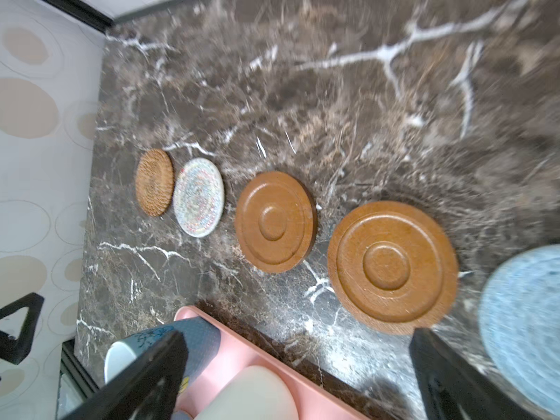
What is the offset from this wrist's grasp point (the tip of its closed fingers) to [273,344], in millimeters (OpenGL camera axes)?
(-13, -99, -187)

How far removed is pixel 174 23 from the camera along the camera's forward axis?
39.5cm

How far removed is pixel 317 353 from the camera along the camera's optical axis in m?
0.250

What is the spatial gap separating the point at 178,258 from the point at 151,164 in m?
0.158

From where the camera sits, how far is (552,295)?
5.71 inches

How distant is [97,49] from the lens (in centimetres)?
57.7

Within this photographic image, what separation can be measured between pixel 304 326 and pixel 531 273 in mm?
199

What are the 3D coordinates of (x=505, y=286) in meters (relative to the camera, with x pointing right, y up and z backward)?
(0.164, -0.052, -0.159)

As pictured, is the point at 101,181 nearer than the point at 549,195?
No

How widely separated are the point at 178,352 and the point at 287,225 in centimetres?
17.9

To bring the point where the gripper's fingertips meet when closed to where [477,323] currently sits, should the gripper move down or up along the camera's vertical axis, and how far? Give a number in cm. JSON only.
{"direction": "down", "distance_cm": 3.3}

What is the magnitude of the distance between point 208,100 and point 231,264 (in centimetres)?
22.0

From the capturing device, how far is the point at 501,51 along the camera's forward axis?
16.5 cm

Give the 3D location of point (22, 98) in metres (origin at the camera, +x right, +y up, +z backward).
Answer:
(-0.508, 0.207, -0.509)

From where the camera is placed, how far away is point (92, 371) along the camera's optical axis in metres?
0.552

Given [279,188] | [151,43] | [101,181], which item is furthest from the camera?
[101,181]

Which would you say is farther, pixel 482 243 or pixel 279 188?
pixel 279 188

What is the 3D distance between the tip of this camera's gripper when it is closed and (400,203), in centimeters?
15.1

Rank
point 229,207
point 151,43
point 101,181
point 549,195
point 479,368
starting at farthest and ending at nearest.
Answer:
point 101,181 → point 151,43 → point 229,207 → point 479,368 → point 549,195

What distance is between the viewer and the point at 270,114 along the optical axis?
11.30 inches

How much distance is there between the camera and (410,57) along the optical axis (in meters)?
0.201

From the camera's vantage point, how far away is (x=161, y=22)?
0.415 meters

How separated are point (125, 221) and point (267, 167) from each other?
343 millimetres

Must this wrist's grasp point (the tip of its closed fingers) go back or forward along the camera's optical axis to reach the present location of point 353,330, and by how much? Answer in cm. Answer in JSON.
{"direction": "forward", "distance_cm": 13.4}

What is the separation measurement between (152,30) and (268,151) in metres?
0.341

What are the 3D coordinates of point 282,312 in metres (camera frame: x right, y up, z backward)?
(0.004, -0.111, -0.274)
